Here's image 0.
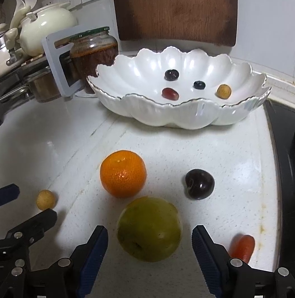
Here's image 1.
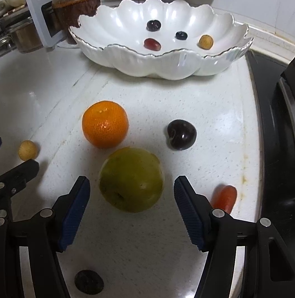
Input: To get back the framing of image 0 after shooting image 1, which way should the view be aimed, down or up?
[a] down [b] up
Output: [b] up
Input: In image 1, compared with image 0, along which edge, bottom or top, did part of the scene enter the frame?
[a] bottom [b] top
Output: [a] bottom
